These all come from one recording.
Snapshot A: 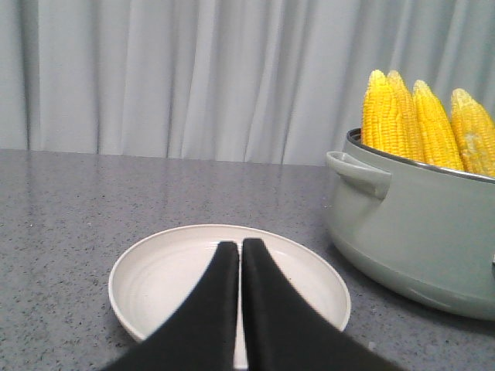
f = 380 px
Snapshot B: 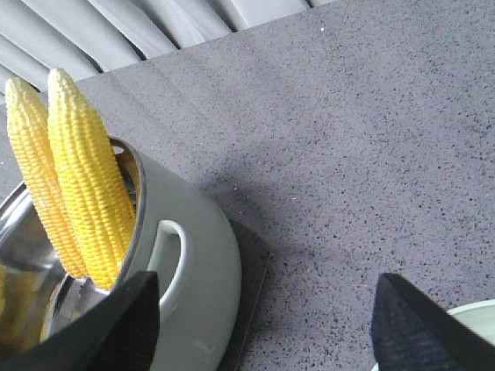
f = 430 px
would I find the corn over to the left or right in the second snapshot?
left

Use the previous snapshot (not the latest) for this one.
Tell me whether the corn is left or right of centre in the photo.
right

